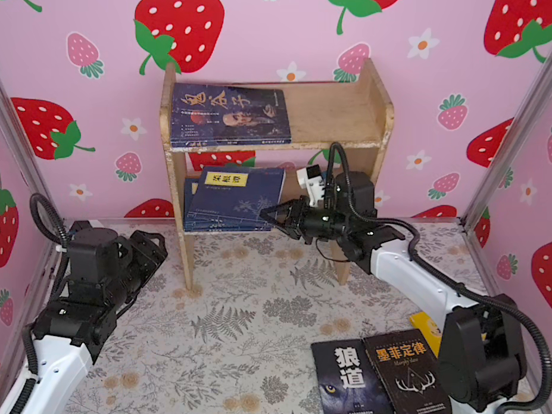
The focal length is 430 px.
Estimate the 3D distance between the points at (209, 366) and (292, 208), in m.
0.40
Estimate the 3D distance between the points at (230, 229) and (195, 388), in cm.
34.9
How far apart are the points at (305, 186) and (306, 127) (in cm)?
11.3
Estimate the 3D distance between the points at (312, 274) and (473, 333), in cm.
60.1
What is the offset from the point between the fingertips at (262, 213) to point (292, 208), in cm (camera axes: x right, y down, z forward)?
5.5, -0.5, -4.6
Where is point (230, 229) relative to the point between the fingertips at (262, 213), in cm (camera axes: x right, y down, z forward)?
-6.5, 2.8, 3.9
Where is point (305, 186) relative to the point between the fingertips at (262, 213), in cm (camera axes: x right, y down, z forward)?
8.3, -4.9, -3.3
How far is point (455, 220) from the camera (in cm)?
127.4
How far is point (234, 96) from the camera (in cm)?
82.3
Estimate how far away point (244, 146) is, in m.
0.77
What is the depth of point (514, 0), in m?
0.84
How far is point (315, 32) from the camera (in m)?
0.89
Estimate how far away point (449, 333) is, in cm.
54.9
